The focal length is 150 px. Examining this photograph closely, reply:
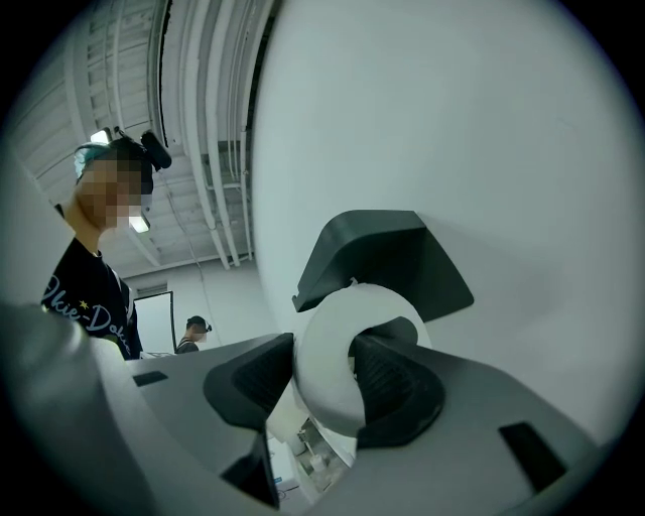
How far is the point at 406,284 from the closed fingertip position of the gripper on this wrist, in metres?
0.11

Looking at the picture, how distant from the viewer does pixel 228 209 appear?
5.093 ft

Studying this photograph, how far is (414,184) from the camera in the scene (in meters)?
0.12

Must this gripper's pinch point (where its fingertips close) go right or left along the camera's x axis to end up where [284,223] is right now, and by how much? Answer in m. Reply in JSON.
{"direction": "left", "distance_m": 0.126}

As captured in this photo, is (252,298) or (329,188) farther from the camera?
(252,298)

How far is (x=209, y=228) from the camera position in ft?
4.71

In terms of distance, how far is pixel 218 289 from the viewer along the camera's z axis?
72.63 inches

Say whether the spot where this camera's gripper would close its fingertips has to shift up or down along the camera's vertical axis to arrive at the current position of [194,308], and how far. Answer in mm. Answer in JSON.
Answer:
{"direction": "down", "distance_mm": 643}

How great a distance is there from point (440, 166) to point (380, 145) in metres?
0.07

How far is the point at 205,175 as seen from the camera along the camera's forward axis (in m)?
1.09

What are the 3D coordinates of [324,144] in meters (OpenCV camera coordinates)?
(0.001, -0.193, 0.229)

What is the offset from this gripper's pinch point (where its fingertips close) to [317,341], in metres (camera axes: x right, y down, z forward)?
(0.004, -0.002, -0.022)

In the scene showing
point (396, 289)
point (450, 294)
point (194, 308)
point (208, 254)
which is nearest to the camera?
point (450, 294)

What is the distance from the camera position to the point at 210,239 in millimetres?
1796

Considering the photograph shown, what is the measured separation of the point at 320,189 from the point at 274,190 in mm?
373

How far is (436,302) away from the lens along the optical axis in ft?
0.40

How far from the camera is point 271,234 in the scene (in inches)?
29.09

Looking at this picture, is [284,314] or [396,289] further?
[284,314]

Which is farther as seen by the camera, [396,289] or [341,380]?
[396,289]

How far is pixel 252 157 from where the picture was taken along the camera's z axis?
1.04 m

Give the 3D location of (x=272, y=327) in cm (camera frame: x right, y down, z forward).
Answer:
(-63.0, 88.5, 174.3)

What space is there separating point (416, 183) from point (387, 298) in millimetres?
106

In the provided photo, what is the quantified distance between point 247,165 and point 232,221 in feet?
2.30

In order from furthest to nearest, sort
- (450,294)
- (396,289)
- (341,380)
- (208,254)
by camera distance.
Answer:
(208,254), (396,289), (450,294), (341,380)

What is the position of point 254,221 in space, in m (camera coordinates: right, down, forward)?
(-0.672, -0.340, 1.392)

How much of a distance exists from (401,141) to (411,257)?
0.12 meters

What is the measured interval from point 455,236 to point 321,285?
0.12 m
